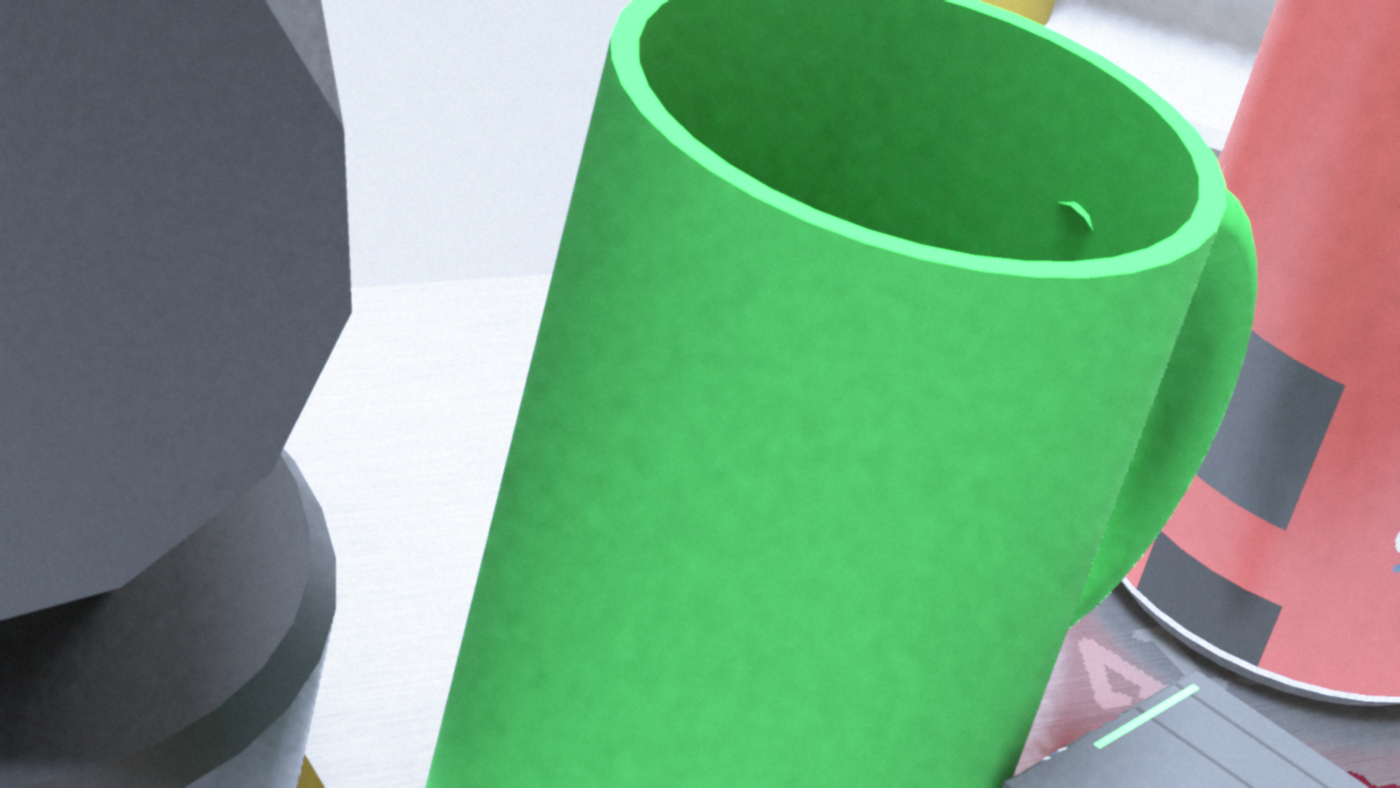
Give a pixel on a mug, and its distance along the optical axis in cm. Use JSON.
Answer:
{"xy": [842, 400], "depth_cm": 31.8}

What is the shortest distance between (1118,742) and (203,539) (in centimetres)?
11.2

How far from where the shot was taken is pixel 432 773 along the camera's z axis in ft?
1.260

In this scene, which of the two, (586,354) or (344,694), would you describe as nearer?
(586,354)

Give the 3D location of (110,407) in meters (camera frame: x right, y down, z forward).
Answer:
(-0.057, 0.001, 0.299)

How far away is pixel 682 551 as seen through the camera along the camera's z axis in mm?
333

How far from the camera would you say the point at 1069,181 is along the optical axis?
367 millimetres

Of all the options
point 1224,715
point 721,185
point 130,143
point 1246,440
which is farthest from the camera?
point 1246,440

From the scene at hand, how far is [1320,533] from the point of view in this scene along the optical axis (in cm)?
43.9

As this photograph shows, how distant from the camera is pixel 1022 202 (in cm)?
37.3

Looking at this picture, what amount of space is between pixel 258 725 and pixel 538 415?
4.7cm

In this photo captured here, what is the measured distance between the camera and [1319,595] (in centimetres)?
44.3

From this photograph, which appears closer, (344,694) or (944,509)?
(944,509)

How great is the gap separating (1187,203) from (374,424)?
15.7 centimetres

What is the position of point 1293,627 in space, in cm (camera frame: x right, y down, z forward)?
(8.6, 3.4, 44.7)

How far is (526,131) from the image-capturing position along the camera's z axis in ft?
6.714

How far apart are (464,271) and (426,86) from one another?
0.789 feet

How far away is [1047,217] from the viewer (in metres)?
0.371
